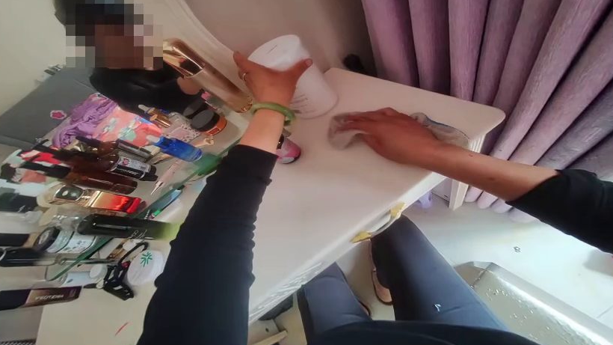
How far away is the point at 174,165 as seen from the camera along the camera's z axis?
1.363 ft

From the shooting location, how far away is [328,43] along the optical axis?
0.498m

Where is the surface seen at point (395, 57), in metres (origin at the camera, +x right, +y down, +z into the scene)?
(0.169, -0.293, 0.419)

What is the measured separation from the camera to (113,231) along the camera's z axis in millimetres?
363

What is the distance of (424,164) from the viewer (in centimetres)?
31.1

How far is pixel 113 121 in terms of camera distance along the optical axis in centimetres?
176.8

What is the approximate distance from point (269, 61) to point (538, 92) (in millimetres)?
364

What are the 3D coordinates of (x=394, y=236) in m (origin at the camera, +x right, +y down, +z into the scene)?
(0.204, 0.194, 0.593)

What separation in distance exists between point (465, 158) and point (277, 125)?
23.6 centimetres

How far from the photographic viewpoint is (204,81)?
13.14 inches

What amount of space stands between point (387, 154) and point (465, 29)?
8.95 inches

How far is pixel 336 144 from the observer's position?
0.402m

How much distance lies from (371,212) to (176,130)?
1.286ft

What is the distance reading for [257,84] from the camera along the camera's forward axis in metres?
0.319

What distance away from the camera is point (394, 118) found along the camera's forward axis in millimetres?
339

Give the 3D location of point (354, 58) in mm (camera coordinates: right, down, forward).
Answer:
(121, -379, 544)
